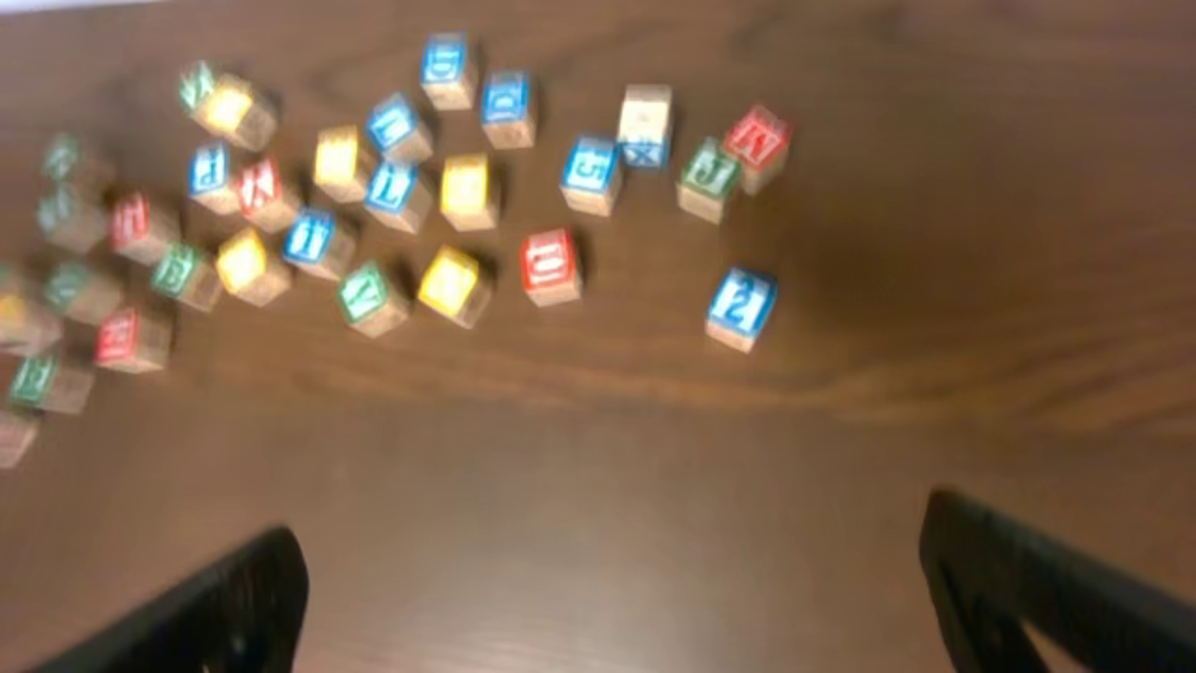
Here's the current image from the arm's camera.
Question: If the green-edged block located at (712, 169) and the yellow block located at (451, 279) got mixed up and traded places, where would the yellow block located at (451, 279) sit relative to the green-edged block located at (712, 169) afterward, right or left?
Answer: right

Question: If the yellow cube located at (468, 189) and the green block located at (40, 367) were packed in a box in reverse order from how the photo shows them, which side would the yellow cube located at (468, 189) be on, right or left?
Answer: left

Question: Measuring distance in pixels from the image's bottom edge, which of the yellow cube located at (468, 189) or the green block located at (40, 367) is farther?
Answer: the yellow cube

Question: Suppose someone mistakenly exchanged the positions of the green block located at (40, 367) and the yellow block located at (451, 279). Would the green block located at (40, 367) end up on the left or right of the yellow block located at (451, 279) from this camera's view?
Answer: right

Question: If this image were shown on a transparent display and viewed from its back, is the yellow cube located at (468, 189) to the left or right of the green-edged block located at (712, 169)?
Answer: right

